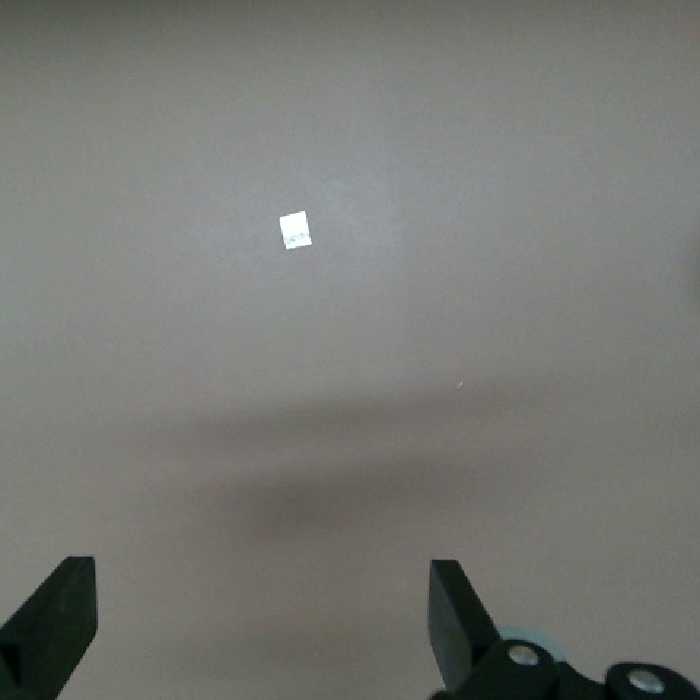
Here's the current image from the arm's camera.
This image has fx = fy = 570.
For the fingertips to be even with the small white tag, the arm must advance 0.366 m.
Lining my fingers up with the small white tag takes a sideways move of 0.003 m to the right.
